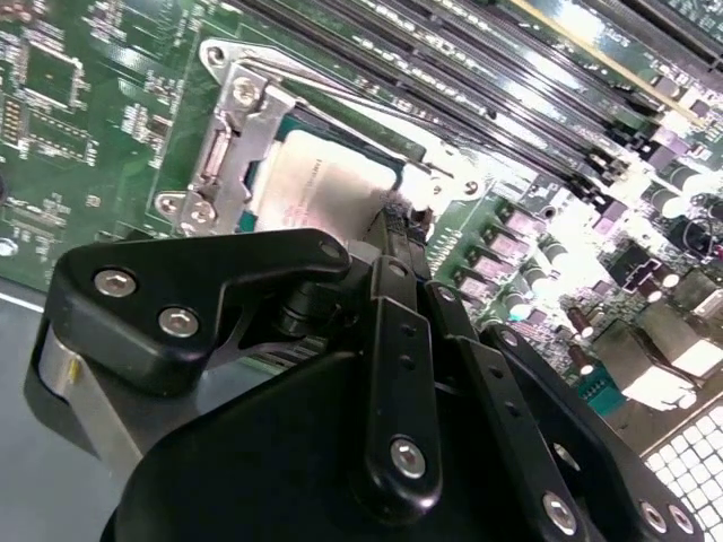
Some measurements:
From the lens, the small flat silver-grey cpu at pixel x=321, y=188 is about 0.151 m away.
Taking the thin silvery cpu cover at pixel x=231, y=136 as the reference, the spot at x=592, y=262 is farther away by 0.032 m.
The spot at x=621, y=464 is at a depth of 0.086 m.
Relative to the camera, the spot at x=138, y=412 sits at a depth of 0.066 m.
